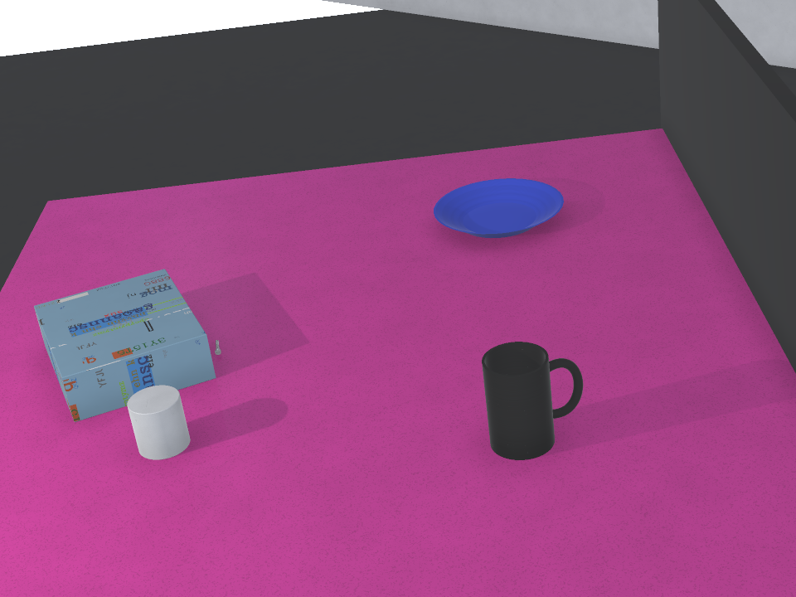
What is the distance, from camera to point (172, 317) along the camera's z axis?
5.244ft

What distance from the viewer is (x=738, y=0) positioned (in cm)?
473.0

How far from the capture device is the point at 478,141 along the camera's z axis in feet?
14.579

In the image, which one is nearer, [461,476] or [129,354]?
[461,476]

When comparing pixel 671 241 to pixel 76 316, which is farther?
pixel 671 241

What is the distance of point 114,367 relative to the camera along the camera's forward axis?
4.997 feet

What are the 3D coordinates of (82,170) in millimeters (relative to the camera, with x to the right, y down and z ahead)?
(-1107, -449, 4644)

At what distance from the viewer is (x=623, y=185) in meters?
1.927

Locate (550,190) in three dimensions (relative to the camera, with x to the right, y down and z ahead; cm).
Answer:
(21.8, -15.4, 188.7)

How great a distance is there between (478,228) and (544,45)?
3.551 metres

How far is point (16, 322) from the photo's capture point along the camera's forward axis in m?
1.774

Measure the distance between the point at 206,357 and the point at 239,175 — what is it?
2.922 meters

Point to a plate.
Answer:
[498,207]

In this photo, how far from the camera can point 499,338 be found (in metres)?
1.585

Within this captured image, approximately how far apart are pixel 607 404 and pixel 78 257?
87.1cm

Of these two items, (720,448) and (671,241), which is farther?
(671,241)

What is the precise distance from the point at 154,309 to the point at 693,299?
0.658 meters

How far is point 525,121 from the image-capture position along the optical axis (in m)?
4.553

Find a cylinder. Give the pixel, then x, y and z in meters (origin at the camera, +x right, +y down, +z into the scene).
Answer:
(158, 422), at (-0.257, 0.133, 1.421)
